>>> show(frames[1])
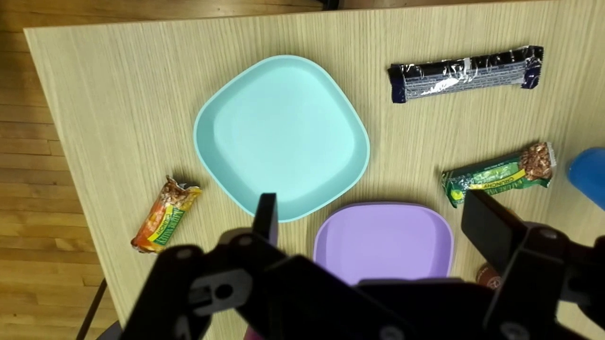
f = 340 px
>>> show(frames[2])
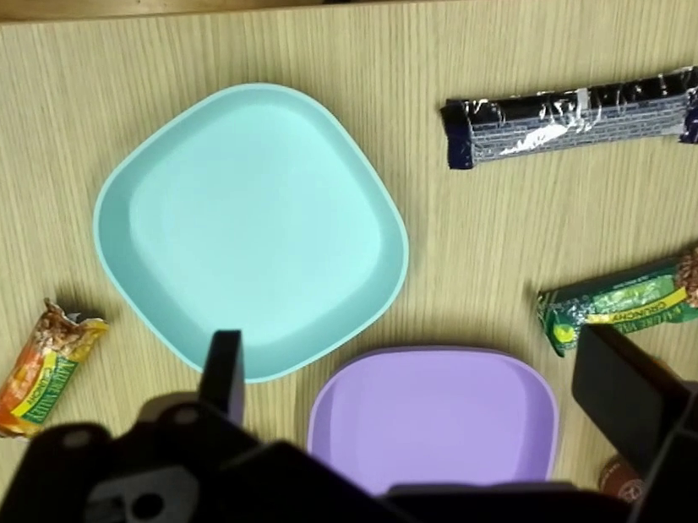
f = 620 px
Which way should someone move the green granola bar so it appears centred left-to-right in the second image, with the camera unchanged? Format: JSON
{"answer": "left"}

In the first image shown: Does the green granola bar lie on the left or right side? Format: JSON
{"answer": "right"}

